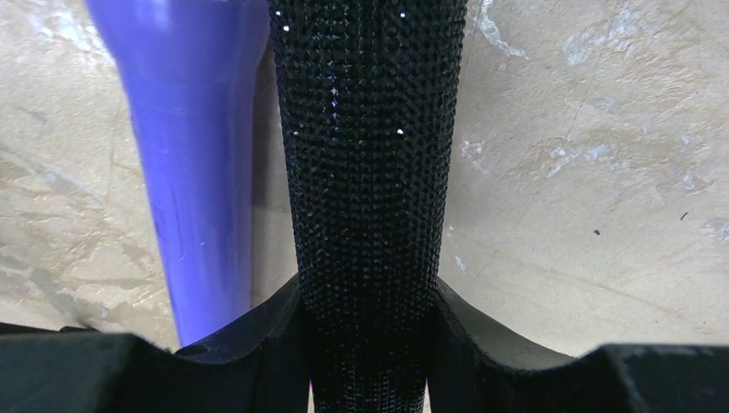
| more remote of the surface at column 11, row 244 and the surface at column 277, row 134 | the surface at column 11, row 244 |
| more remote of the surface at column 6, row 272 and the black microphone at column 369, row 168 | the surface at column 6, row 272 |
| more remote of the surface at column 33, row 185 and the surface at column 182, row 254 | the surface at column 33, row 185 |
